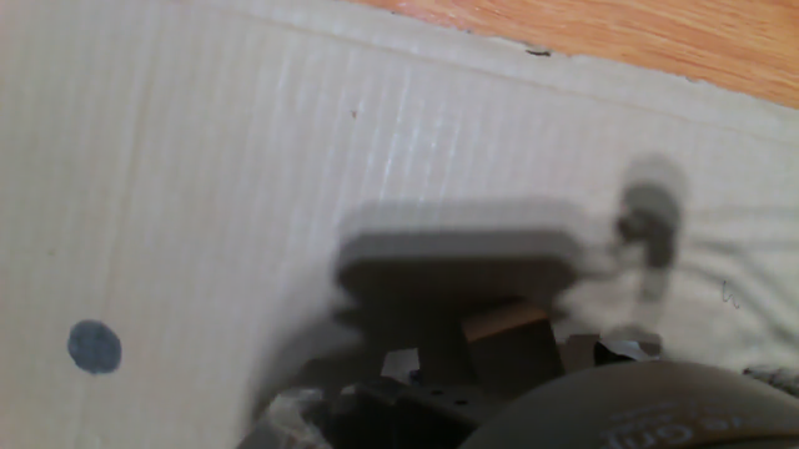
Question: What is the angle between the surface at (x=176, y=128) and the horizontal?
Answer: about 0°

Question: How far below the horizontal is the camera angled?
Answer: about 86°

